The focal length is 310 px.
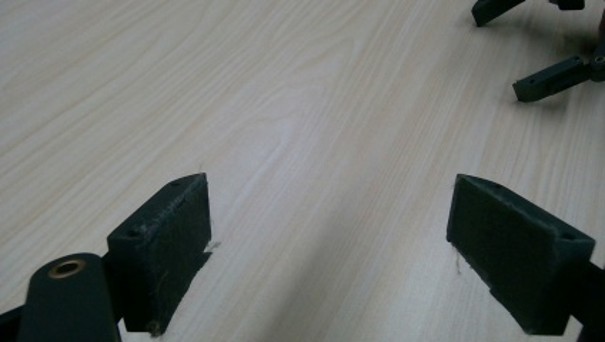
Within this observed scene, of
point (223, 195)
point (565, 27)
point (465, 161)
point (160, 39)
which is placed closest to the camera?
point (223, 195)

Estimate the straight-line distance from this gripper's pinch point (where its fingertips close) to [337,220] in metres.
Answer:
0.08

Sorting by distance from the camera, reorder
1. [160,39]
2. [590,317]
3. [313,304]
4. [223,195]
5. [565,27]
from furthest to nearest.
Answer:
[565,27] > [160,39] > [223,195] > [313,304] > [590,317]

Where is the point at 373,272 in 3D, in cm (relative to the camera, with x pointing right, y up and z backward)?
(3.9, -5.6, -17.1)

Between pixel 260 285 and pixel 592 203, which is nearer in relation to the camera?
pixel 260 285

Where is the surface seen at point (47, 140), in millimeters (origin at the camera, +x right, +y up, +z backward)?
(-166, 20, -201)

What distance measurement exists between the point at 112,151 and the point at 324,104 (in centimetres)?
14.8

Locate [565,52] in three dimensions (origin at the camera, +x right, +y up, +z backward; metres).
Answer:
(0.240, 0.109, -0.281)

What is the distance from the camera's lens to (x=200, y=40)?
25.9cm

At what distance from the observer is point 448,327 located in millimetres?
160

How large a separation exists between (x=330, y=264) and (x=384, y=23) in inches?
9.09

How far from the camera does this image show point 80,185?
186 millimetres

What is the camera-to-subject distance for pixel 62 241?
0.17 m

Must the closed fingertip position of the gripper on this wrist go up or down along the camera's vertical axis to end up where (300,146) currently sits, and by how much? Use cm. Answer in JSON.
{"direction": "up", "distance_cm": 2.5}

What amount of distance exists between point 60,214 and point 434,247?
21.7 centimetres

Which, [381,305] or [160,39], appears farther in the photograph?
[160,39]

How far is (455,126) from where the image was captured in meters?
0.23

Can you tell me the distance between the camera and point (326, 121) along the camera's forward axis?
0.22m

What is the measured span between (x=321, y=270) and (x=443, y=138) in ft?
0.43

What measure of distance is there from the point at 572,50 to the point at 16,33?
0.48 meters

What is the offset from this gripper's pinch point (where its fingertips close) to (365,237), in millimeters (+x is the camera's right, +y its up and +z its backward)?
(27, -31, -68)

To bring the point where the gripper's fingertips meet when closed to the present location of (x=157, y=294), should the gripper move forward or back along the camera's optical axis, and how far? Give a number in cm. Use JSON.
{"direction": "back", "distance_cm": 4.7}

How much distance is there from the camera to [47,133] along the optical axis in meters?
0.20

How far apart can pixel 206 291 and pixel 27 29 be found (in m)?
0.27

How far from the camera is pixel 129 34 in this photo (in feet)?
0.84

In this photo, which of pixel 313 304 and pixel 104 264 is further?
pixel 313 304

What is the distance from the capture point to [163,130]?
210mm
